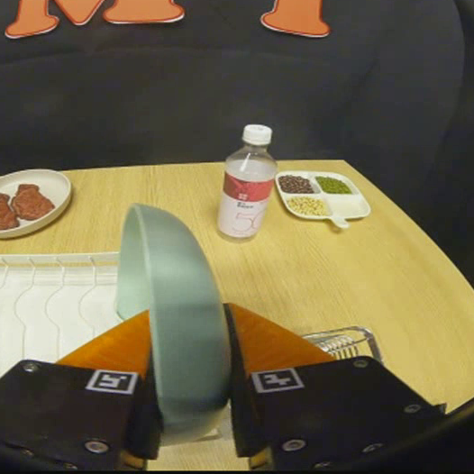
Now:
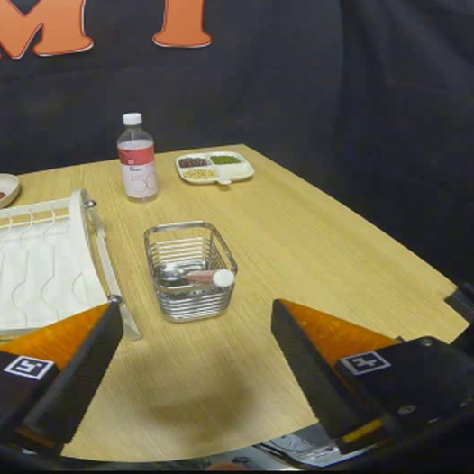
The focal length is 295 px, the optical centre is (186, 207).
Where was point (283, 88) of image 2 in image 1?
[395, 102]
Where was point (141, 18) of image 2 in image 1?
out of view
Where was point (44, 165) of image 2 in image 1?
[105, 161]
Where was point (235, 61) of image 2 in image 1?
[351, 62]
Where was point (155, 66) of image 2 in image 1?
[259, 53]
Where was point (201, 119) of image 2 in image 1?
[303, 125]
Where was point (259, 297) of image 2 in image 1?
hidden
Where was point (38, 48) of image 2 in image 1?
[110, 13]
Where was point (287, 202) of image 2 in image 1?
[402, 258]
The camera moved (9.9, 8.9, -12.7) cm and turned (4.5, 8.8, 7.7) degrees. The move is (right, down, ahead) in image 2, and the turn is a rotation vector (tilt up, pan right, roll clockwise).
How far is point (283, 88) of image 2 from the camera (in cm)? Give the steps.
Match in image 1: (395, 102)
Lens distortion: too large to triangulate
Depth by eye: about 77.9 cm
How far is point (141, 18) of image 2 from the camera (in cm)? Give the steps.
Match in image 1: out of view, so can't triangulate
Depth by eye: about 57.7 cm
